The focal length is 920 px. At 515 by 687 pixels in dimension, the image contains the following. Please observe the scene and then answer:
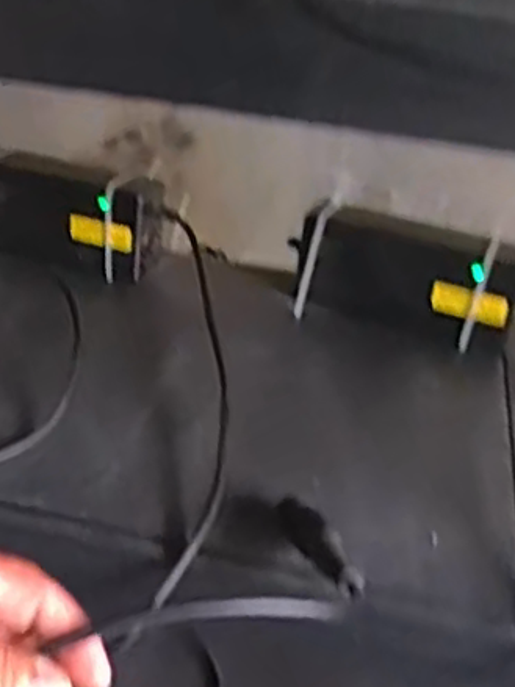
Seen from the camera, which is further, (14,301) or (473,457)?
(14,301)

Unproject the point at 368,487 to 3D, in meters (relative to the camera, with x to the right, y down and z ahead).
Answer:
(0.068, 0.088, 0.566)

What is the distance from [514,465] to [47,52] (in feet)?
1.298

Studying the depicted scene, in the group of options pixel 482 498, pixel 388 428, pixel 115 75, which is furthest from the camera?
pixel 388 428

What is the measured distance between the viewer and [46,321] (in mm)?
692

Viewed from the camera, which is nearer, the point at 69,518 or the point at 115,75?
the point at 115,75

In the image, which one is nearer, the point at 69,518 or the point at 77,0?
the point at 77,0

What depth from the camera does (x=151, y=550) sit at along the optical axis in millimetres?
502

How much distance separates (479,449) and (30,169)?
0.441 metres

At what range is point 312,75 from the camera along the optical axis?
35.5cm

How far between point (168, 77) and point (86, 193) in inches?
16.44

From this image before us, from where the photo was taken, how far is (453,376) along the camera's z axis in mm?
708

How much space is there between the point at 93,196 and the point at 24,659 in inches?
19.75

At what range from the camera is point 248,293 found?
77.5 cm

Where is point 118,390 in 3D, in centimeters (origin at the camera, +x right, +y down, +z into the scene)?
(-9.8, 3.3, 64.0)

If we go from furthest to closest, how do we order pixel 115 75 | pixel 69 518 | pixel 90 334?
pixel 90 334, pixel 69 518, pixel 115 75

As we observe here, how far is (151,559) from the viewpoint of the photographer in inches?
19.66

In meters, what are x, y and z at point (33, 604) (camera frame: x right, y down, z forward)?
(-0.088, 0.102, 0.354)

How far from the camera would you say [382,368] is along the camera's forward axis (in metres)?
0.713

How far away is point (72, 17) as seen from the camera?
0.370 metres

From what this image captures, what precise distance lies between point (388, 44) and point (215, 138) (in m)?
1.114

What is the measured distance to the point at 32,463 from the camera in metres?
0.540

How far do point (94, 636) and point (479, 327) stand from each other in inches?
18.01
